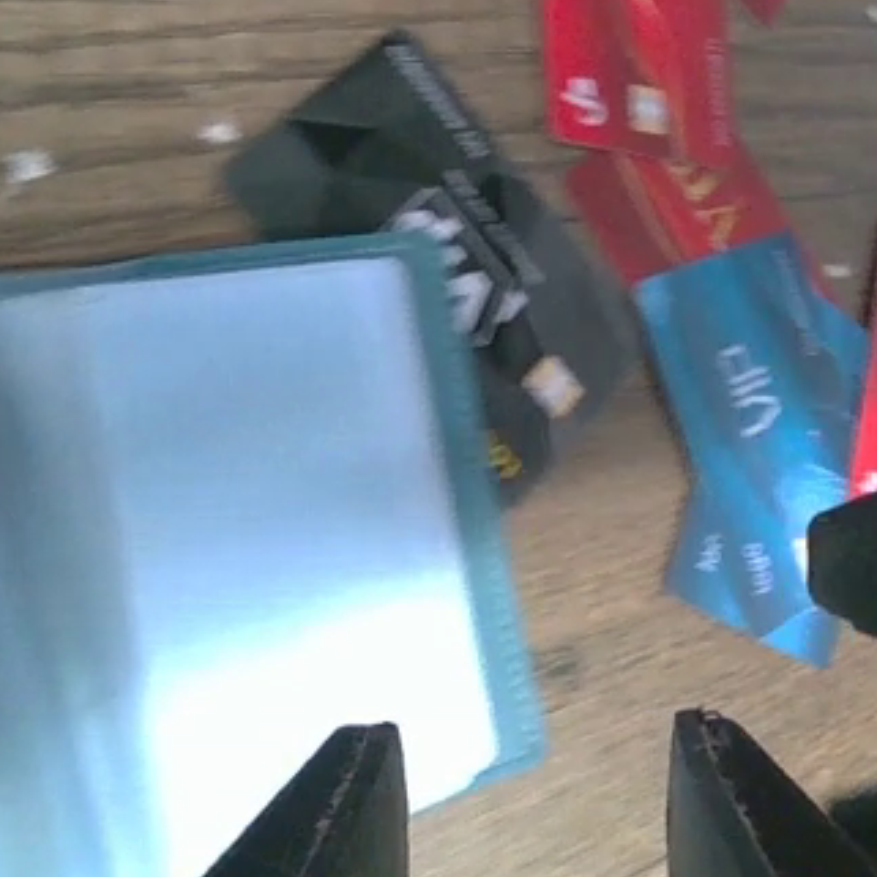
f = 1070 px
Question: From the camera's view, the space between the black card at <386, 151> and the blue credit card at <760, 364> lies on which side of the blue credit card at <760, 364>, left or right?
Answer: Left

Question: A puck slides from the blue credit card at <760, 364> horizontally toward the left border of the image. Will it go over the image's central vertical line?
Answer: Yes

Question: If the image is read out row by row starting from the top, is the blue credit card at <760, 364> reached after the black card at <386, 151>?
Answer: Yes

